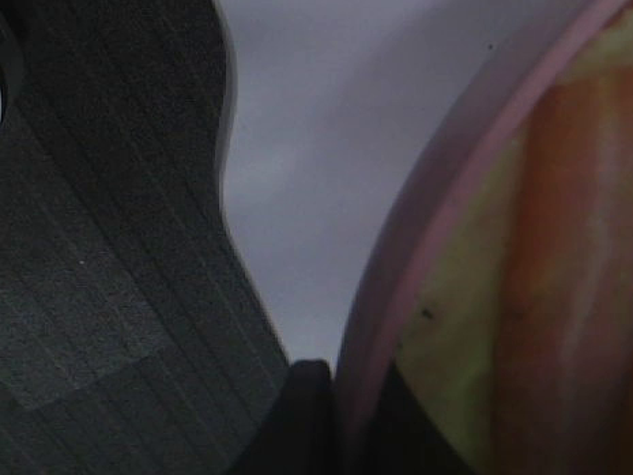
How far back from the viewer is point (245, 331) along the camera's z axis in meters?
1.104

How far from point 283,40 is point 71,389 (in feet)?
3.332

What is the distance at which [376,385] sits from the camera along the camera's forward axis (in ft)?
0.316

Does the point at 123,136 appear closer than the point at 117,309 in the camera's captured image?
Yes

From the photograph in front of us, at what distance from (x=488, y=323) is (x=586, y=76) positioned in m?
0.044

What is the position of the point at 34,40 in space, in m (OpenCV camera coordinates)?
(-0.336, -0.236, 0.829)

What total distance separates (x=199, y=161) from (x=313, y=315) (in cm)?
74.5

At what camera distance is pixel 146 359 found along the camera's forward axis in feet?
3.581

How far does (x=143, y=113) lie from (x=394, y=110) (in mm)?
748

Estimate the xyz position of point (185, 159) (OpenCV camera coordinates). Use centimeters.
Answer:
(-18.0, -10.7, 94.7)

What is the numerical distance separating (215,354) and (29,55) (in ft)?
1.733

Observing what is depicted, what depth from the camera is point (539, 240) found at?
11.6cm

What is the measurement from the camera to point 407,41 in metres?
0.201

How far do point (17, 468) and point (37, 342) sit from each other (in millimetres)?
248

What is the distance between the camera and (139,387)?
43.82 inches

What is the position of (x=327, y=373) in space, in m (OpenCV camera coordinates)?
(0.002, 0.022, 0.109)

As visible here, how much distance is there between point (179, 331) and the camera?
1078 millimetres

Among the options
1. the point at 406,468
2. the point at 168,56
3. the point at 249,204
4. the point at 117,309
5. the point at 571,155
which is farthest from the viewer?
the point at 117,309

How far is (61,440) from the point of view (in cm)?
112.8

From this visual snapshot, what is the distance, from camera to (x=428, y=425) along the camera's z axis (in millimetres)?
92

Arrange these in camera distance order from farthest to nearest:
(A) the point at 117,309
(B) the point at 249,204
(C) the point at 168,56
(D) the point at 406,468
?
(A) the point at 117,309
(C) the point at 168,56
(B) the point at 249,204
(D) the point at 406,468

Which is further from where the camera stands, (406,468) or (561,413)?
(561,413)

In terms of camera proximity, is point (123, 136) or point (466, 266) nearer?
point (466, 266)
